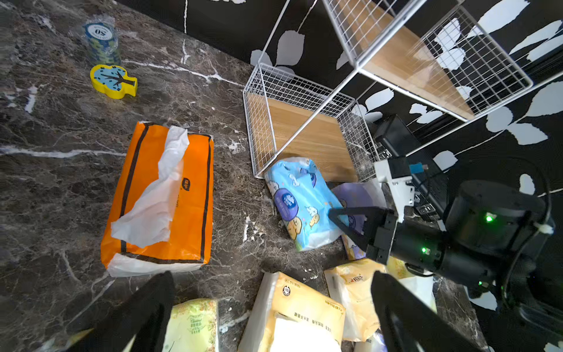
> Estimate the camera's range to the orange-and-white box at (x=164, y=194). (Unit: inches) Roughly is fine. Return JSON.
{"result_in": 8}
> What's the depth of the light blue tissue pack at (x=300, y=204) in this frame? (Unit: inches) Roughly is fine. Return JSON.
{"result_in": 13}
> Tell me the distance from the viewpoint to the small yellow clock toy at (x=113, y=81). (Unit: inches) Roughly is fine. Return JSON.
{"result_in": 12}
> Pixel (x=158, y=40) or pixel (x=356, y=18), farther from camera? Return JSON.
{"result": "pixel (x=158, y=40)"}
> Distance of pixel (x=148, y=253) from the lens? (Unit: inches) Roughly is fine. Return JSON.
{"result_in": 7}
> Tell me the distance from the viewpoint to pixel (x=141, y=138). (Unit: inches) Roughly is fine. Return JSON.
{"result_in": 9}
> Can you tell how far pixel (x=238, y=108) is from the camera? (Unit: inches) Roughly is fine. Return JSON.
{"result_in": 17}
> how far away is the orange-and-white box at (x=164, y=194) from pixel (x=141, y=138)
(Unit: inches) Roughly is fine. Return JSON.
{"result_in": 3}
